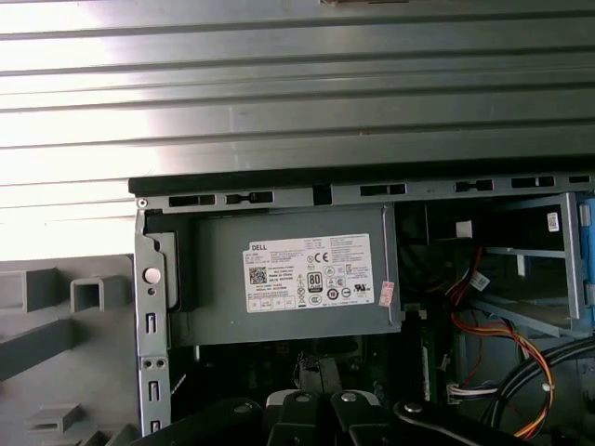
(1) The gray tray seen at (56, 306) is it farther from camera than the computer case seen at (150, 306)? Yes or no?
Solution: Yes.
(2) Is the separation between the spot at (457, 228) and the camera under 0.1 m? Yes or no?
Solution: No.
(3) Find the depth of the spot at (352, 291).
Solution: About 0.224 m.
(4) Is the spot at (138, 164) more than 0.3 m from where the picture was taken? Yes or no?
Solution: Yes.
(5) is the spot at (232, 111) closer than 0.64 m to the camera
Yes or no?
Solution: Yes.
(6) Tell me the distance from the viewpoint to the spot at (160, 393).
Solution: About 0.204 m.
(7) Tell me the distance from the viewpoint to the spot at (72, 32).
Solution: About 0.383 m.
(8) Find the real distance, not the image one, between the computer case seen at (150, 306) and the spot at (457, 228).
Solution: About 0.192 m.
